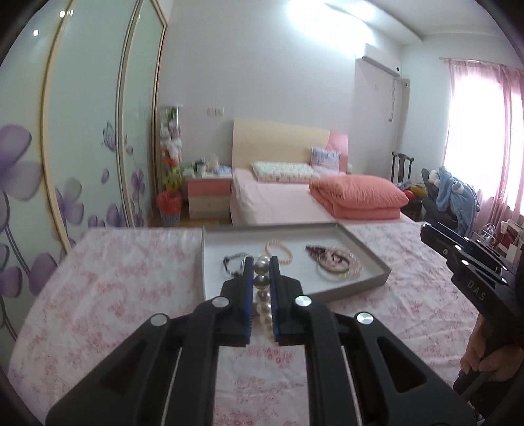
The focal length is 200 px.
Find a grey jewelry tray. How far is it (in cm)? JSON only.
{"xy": [221, 242], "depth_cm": 40.3}
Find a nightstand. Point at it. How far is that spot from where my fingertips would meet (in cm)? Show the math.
Where the fingertips would meet: at (260, 266), depth ≈ 13.1 cm
Nightstand: at (208, 191), depth ≈ 190.5 cm
Forward = object depth − fingertip depth = 190.5 − 13.1 = 177.4 cm
Right of the fingertips ≈ -51.4 cm
Down from the fingertips ≈ -25.1 cm
Distance = √(forward² + right² + down²) = √(177.4² + (-51.4)² + (-25.1)²) = 186.4 cm
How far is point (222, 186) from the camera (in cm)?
191.2
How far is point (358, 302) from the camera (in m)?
0.278
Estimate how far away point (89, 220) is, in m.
0.789
